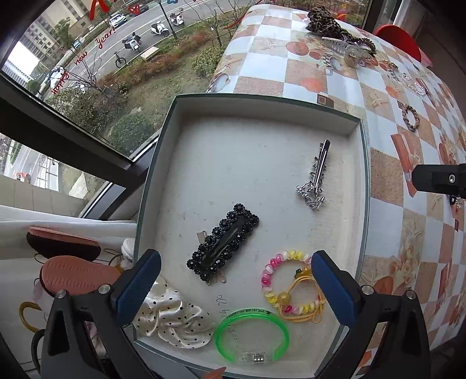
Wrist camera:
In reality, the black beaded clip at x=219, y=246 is 0.028 m wide.
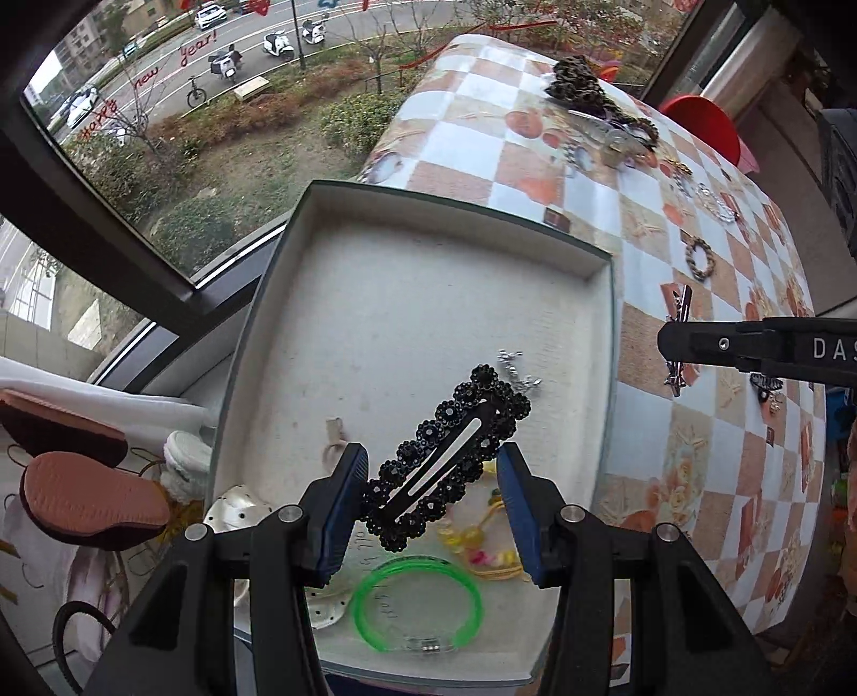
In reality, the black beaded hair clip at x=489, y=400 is 0.027 m wide.
